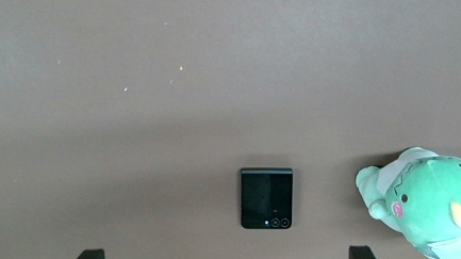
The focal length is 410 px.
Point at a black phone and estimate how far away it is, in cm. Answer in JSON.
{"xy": [265, 188], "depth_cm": 56.3}
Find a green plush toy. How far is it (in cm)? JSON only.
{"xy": [426, 194], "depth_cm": 40.1}
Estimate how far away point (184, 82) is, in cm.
56.2
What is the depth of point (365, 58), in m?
0.56
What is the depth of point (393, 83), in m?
0.56
